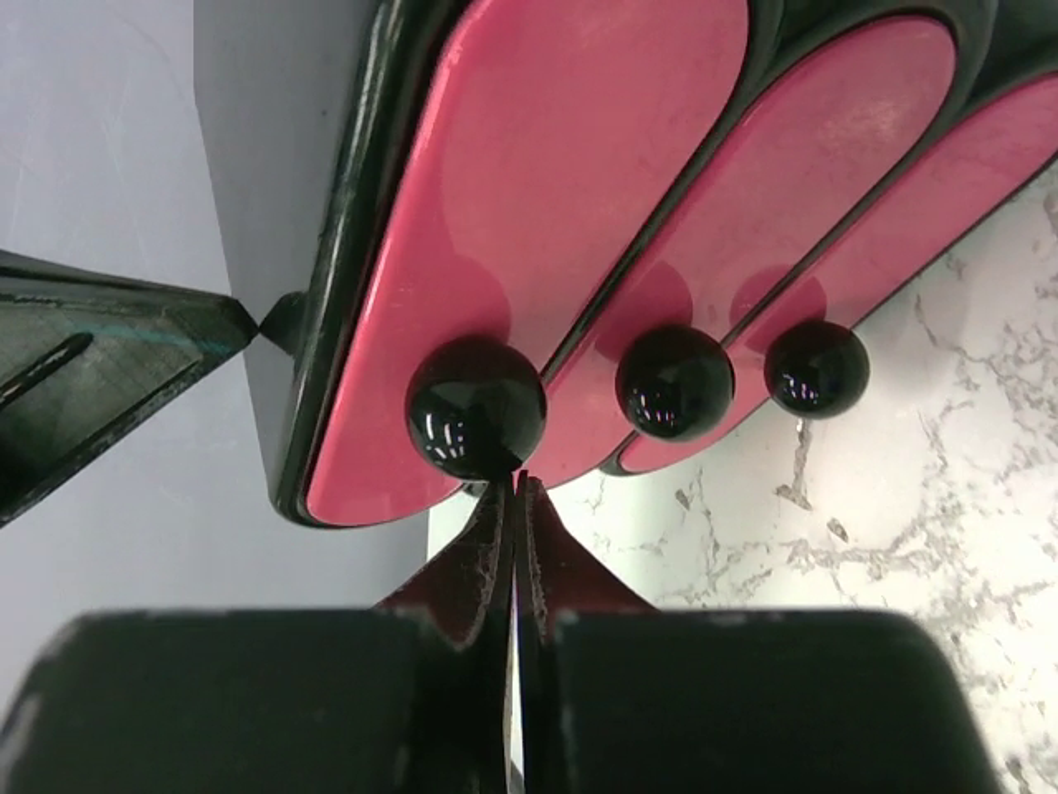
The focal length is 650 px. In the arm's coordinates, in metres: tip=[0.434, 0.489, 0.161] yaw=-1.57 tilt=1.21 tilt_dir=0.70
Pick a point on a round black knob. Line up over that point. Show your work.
Round black knob: pixel (475, 409)
Spot straight below the gripper: (872, 444)
Gap right in the image ~ 0.013 m, after correcting for the viewing angle (in raw pixels, the point is left of the landing spot)
Gap up in the image ~ 0.020 m
Image right, in the arm's axes = (cos(yaw), sin(yaw)) = (cos(-1.57), sin(-1.57)) = (0.001, -1.000)
Image up, in the arm's axes = (-sin(yaw), cos(yaw)) = (1.000, 0.001)
Move = gap right * image right + gap up * image up = 0.013 * (0.001, -1.000) + 0.020 * (1.000, 0.001) = (0.020, -0.013) m
Goal = tip + move = (0.434, 0.489) + (0.020, -0.013) = (0.454, 0.476) m
Distance to move = sqrt(0.020**2 + (-0.013)**2) = 0.024 m
Lined up to begin with (within 0.02 m)? 0.024 >= 0.02, so no
